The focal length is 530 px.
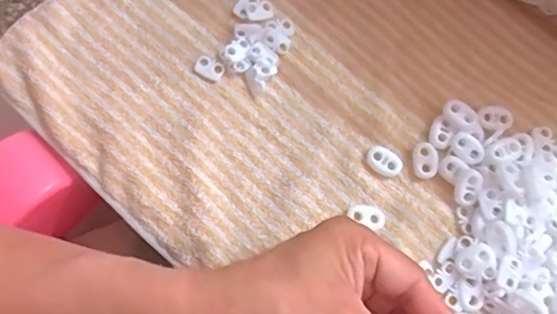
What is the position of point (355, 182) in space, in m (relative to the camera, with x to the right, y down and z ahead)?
(0.048, 0.016, 0.324)

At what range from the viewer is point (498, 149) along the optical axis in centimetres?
31.8

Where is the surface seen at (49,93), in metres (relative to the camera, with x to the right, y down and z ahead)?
(-0.144, -0.040, 0.330)

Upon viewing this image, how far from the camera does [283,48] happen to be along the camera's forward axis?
0.342 m

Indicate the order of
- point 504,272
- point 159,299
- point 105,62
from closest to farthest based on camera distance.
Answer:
point 159,299 → point 504,272 → point 105,62

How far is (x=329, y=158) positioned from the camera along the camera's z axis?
0.329m

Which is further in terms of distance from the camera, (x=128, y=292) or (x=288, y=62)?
(x=288, y=62)

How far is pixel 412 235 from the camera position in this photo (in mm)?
317

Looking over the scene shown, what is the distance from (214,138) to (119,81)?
0.073 m

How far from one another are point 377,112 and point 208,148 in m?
0.109

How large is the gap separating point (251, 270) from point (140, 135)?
0.131 meters

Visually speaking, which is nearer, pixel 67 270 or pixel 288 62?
pixel 67 270

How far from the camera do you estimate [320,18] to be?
0.349 metres

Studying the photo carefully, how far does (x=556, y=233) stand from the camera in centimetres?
30.6

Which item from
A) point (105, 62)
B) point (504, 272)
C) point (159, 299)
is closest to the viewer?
point (159, 299)

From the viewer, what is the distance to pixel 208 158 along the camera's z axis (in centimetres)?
32.5

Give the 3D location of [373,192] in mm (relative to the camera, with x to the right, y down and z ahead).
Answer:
(58, 22, 323)

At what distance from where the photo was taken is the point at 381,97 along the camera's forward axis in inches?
13.30

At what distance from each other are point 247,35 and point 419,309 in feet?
0.639

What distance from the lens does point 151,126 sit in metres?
0.331

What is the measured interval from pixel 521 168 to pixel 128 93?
0.246m

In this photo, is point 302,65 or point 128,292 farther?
point 302,65

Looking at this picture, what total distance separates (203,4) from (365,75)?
0.117 metres
